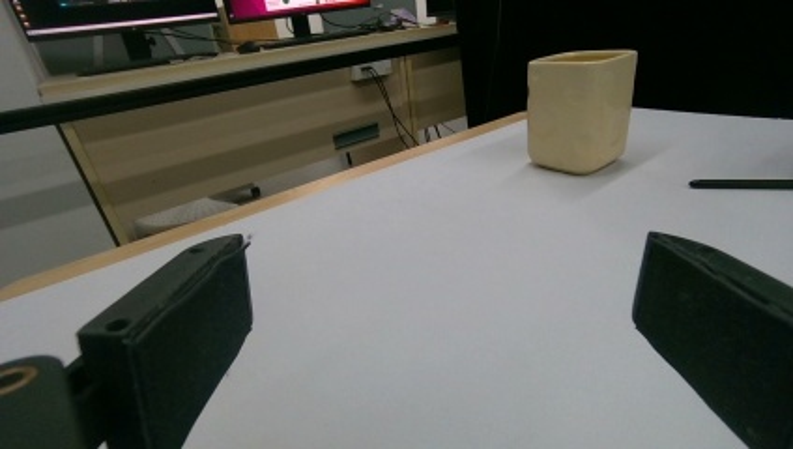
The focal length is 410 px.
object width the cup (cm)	9.6
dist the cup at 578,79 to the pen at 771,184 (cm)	18.1
